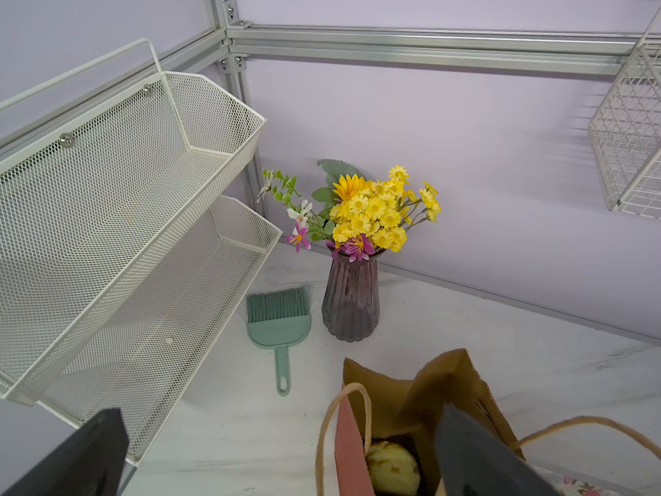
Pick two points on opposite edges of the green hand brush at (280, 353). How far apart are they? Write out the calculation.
True size ≈ 18.7 cm
Opposite edges: (277, 292), (283, 395)
Apparent size = √((283 − 277)² + (395 − 292)²) = 103 px
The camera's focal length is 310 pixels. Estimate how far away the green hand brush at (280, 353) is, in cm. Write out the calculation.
Depth = focal length × true size / apparent size = 310 × 18.7 / 103 = 56.3 cm
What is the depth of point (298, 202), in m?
0.43
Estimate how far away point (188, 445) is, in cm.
47.5
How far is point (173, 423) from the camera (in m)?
0.50
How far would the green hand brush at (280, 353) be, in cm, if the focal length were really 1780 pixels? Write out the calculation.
Depth = focal length × true size / apparent size = 1780 × 18.7 / 103 = 323.2 cm
